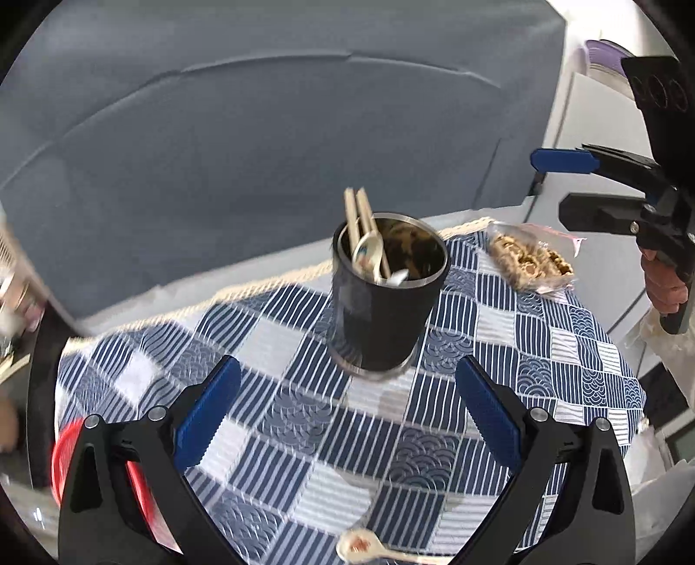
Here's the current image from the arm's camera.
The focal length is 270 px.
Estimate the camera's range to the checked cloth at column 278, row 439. It's about 25.1 centimetres away.
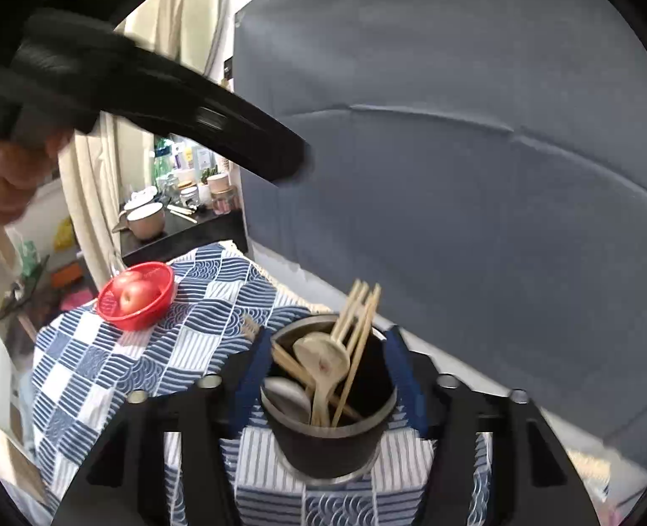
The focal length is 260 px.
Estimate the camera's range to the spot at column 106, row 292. It's about 38.7 centimetres away.
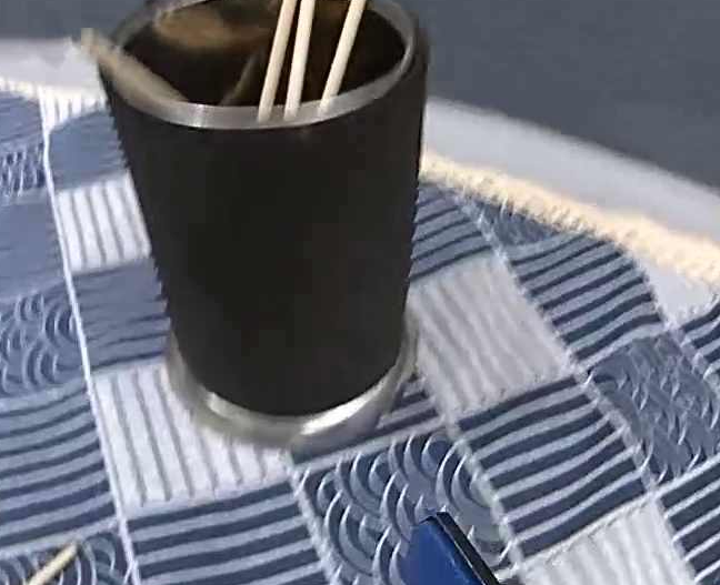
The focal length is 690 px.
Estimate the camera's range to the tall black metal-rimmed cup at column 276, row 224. It's about 20.5 centimetres away.
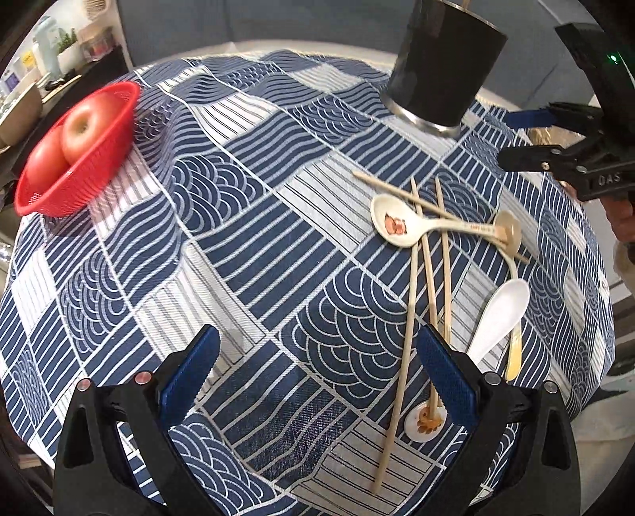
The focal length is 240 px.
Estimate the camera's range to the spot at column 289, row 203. It's about 17.7 centimetres away.
